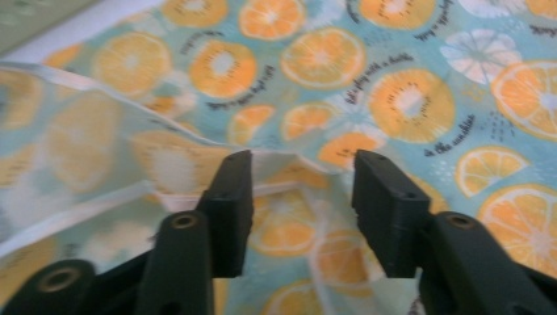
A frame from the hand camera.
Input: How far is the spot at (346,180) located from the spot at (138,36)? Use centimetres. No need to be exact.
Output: Looks like 18 cm.
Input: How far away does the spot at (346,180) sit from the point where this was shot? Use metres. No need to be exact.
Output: That's 0.14 m.
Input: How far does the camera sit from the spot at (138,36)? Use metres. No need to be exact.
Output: About 0.21 m from the camera.
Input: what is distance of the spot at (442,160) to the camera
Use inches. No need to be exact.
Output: Its depth is about 6 in.
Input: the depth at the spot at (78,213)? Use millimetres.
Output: I'd estimate 147 mm.
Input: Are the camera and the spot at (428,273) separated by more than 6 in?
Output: no
